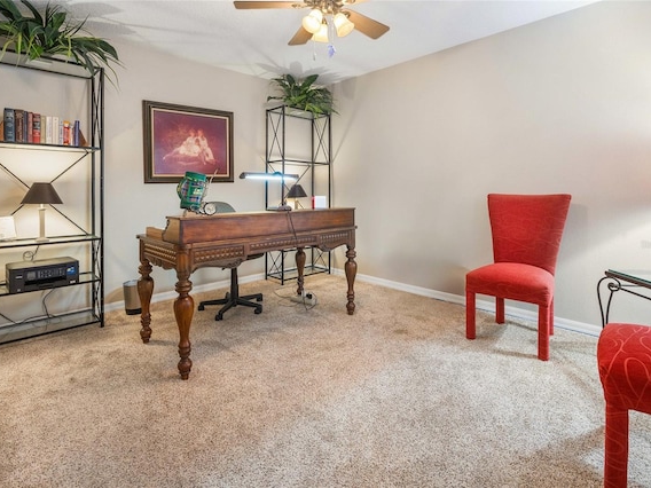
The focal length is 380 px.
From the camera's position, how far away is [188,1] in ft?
8.94

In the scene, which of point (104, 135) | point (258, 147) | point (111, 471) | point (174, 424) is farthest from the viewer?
point (258, 147)

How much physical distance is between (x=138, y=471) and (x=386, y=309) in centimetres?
246

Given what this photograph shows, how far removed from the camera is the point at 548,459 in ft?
5.20

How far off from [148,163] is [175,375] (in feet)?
7.34

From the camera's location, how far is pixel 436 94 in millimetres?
3832

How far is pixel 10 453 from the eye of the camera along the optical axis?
1554mm

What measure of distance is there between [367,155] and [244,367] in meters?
2.98

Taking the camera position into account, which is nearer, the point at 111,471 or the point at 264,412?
the point at 111,471

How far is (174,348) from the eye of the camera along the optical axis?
8.67 feet

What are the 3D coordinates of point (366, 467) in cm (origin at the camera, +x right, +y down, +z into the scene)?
(16, 88, 151)

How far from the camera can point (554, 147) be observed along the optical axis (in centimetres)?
312

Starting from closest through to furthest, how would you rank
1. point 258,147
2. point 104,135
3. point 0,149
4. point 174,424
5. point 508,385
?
point 174,424 → point 508,385 → point 0,149 → point 104,135 → point 258,147

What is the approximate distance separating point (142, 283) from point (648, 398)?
2727 mm

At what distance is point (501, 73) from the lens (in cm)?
337

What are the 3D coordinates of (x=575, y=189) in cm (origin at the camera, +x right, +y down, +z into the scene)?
(194, -42, 303)

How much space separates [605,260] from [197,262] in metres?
2.92

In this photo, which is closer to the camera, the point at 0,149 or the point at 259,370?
the point at 259,370

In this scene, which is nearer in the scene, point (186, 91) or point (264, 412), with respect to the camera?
point (264, 412)

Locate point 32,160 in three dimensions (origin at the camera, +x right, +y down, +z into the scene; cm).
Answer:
(-231, -65, 296)

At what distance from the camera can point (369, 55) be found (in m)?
3.84

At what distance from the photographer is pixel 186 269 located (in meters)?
2.22

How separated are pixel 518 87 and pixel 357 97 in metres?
1.84
